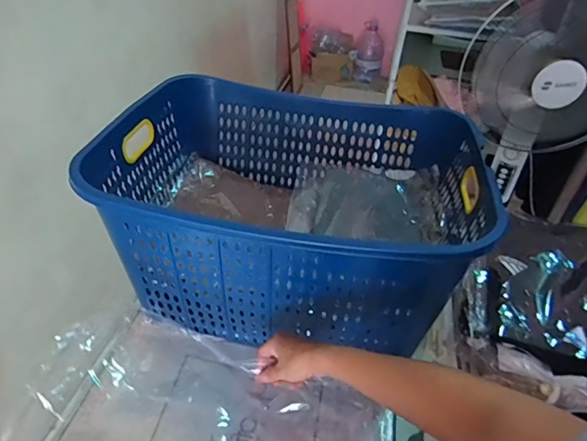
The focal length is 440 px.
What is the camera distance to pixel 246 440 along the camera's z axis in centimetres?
61.7

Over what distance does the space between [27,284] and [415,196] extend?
36.25 inches

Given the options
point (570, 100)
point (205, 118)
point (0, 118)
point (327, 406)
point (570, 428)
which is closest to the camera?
point (570, 428)

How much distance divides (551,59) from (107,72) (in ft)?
4.014

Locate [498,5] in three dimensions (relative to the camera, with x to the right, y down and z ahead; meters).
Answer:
(0.608, -0.638, 1.310)

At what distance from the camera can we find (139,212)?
548 millimetres

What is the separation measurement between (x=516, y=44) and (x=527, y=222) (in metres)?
0.867

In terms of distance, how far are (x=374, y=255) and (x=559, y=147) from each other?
3.972ft

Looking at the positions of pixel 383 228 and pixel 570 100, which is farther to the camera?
pixel 570 100

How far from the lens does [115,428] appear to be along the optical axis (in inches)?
23.29

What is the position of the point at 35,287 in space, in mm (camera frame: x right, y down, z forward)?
(-630, 164, 1092)

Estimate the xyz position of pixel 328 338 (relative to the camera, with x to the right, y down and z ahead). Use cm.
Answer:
(5.3, 17.7, 66.9)

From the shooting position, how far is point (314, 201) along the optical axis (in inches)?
32.12

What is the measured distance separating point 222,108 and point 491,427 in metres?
0.705

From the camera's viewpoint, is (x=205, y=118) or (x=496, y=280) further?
(x=205, y=118)

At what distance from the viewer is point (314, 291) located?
0.593 m

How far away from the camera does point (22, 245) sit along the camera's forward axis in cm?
103.6

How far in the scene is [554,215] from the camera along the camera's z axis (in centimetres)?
169.7

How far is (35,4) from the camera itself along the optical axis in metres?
0.993

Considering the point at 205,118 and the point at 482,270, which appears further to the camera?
the point at 205,118

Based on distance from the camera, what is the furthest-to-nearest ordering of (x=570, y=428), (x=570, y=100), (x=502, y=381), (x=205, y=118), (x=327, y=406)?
(x=570, y=100) → (x=205, y=118) → (x=502, y=381) → (x=327, y=406) → (x=570, y=428)

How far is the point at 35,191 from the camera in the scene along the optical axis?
1045 mm

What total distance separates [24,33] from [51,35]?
2.72 inches
